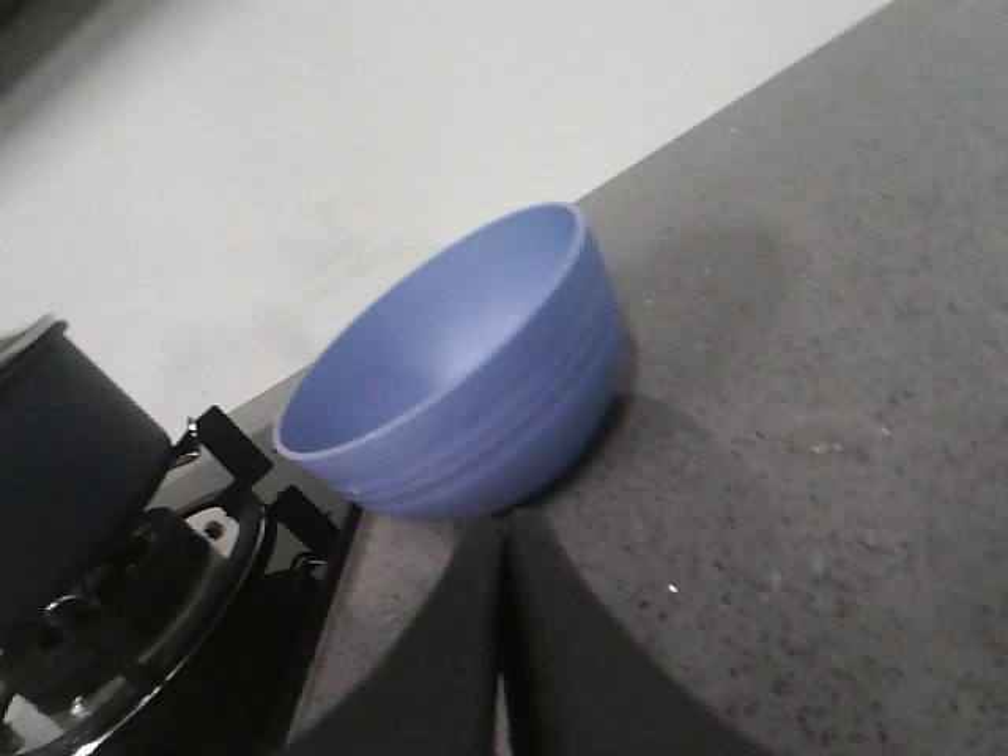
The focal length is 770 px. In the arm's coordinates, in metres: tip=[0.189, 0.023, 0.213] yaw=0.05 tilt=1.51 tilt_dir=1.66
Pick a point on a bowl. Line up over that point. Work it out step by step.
Bowl: at (463, 392)
Going straight down, the gripper lands: below the picture
Gap right in the picture ~ -0.025 m
Gap up in the picture ~ 0.112 m
Picture right, in the arm's axes = (cos(yaw), sin(yaw)) = (cos(0.05), sin(0.05)) = (0.999, 0.050)
Picture up, in the arm's axes = (-sin(yaw), cos(yaw)) = (-0.050, 0.999)
Move = gap right * picture right + gap up * picture up = -0.025 * (0.999, 0.050) + 0.112 * (-0.050, 0.999) = (-0.031, 0.111) m
Target = tip + move = (0.189, 0.023) + (-0.031, 0.111) = (0.158, 0.134) m
Length of the move = sqrt((-0.031)**2 + 0.111**2) = 0.115 m
Already lined up (within 0.02 m)? 0.115 >= 0.02, so no
